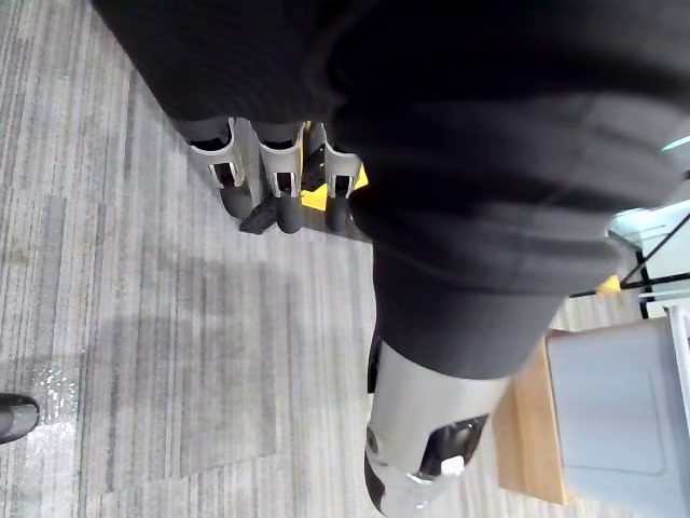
- what's the real distance the point at (x=33, y=99) to the point at (x=620, y=431)
Answer in cm. No need to be exact. Return JSON.
- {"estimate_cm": 149}
- Need depth of the point at (x=252, y=103) from the camera. Answer in cm. No need to be exact. Return JSON.
- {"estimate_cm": 8}
- What's the camera's distance to the point at (x=602, y=251) (cm)? No need to be exact. Return JSON.
- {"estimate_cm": 6}
- Need depth of the point at (x=620, y=431) from the camera. Answer in cm. No need to be exact. Return JSON.
- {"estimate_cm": 89}
- i need the depth for the point at (x=95, y=117)
Answer in cm. No need to be exact. Return JSON.
- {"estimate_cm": 58}
- How far away from the viewer does the point at (x=33, y=99) sit (cm)? No need to be exact. Return JSON.
- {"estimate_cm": 53}
